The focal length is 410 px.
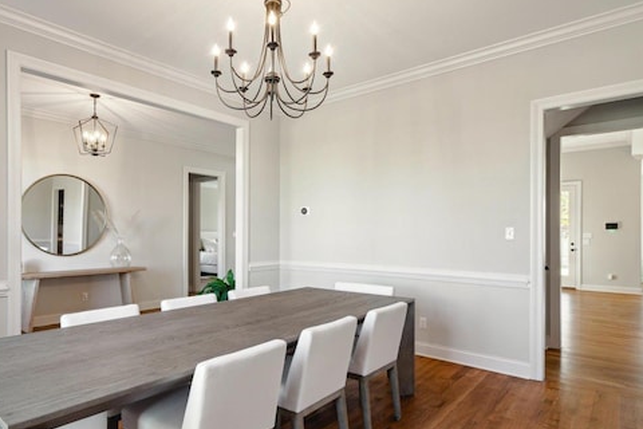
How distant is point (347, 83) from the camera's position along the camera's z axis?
168 inches

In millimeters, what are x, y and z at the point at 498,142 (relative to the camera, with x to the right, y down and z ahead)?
(1468, -595, 3591)

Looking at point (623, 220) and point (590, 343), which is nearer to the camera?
point (590, 343)

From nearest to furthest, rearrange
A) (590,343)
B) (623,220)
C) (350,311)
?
1. (350,311)
2. (590,343)
3. (623,220)

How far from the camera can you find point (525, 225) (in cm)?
343

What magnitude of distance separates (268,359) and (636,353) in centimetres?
420

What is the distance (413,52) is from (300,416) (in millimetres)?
3031

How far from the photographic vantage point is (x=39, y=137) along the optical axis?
15.1 ft

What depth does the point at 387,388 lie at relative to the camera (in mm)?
3112

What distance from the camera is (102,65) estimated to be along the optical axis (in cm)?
317

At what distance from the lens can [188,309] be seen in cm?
241

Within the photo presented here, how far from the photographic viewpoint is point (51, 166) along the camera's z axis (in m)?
4.70

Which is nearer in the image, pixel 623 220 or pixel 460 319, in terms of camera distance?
pixel 460 319

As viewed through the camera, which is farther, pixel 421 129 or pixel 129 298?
pixel 129 298

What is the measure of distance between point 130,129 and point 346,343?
183 inches

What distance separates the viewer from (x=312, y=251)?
467 cm

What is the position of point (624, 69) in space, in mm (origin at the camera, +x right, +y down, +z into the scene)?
(2126, -1023, 3137)

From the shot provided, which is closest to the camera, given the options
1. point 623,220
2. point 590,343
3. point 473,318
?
point 473,318

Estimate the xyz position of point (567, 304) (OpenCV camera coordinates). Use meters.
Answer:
(3.82, 1.43, 6.76)

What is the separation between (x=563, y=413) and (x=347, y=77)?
10.6ft

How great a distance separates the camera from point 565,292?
8.00 meters

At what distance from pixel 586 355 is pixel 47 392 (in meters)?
4.45

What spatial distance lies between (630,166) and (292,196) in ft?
21.9
